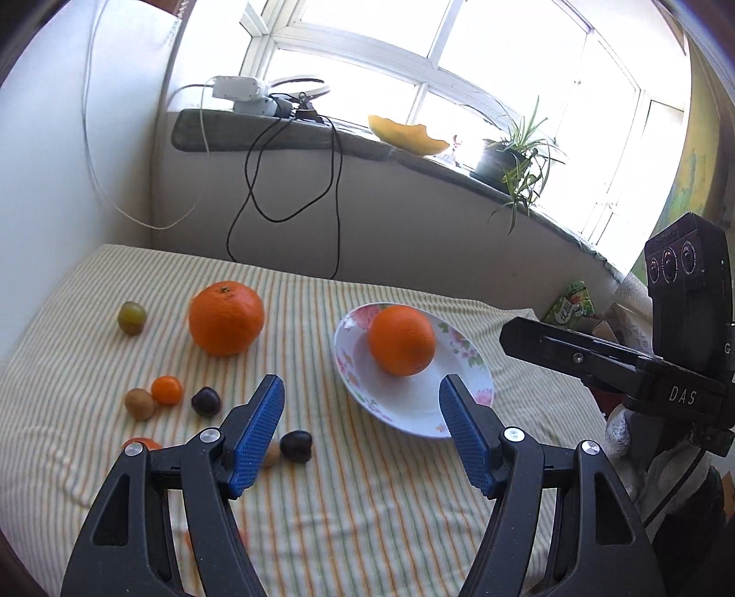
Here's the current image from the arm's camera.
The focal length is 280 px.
Input: How far does the point at (204, 251) lie from the point of view of this shot? Measure in inches. Number only.
Output: 20.3
Input: How far does the point at (188, 129) lie from the point of view of this shot? Measure in inches. Number only.
Output: 14.4
Input: depth from camera for the point at (336, 450)
Measure in inches. Number only.
Output: 8.0
Input: Let me know whether the point at (164, 293) is farther from the camera than 20 inches. Reply YES or NO.
Output: NO
Input: Of the point at (167, 267) and the point at (208, 436), which lies nearer to the camera?
Output: point at (208, 436)
Input: how far away is the point at (478, 422) from the camera in this shot
Measure in inches. Number only.
Output: 3.1
